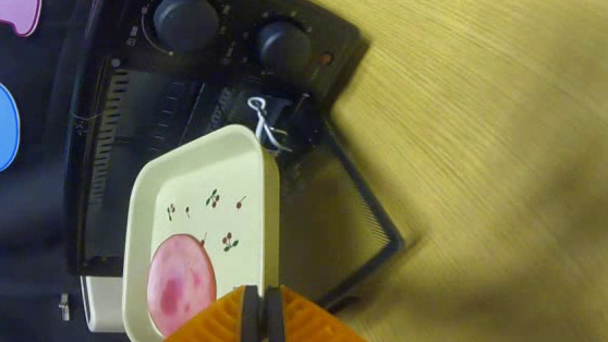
[INFO] the plate at (207, 200) camera distance: 20.6 centimeters
[INFO] measured depth of the table at (534, 70): 16.4 centimeters
[INFO] measured depth of the spot at (92, 27): 14.8 centimeters
[INFO] closest to lens, the spot at (353, 122) or the spot at (39, 100): the spot at (353, 122)
[INFO] the spot at (319, 185) → the spot at (177, 259) length: 13.8 centimeters
[INFO] the spot at (447, 145) distance from lens: 21.4 centimeters
[INFO] camera range to the spot at (319, 185): 29.8 centimeters
[INFO] est. distance the plate at (207, 200) to the table at (534, 70): 21.1 centimeters
